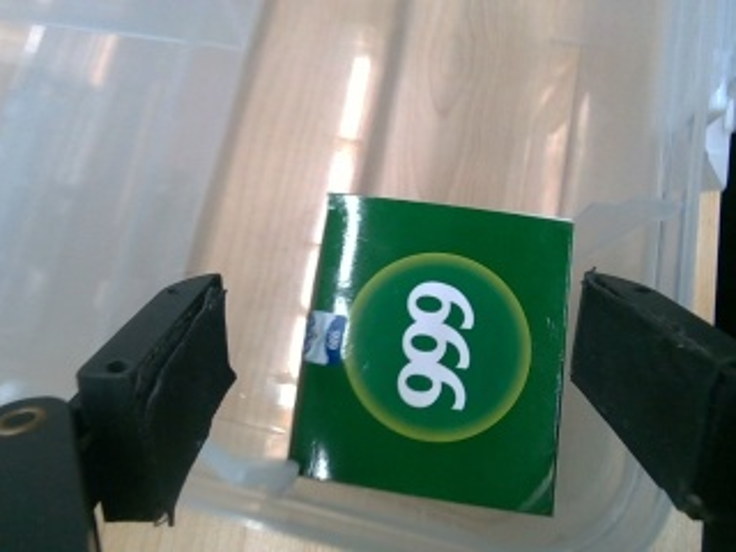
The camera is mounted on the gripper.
What's the front-to-back distance from the spot at pixel (723,378) to the spot at pixel (113,330), relative to the camera?
6.5 inches farther.

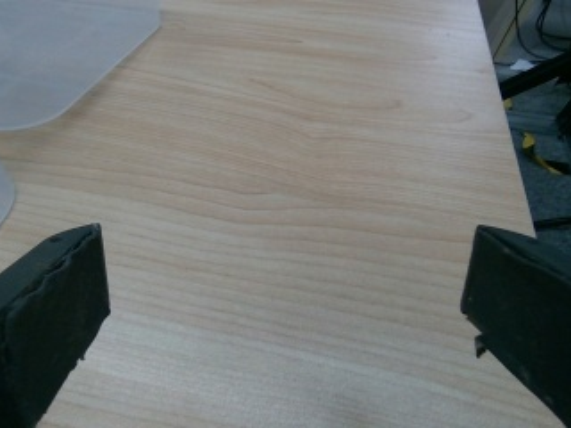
What's the front-to-back distance from the spot at pixel (56,136) to the spot at pixel (534,143), relative to the camera?
39.3 inches farther.

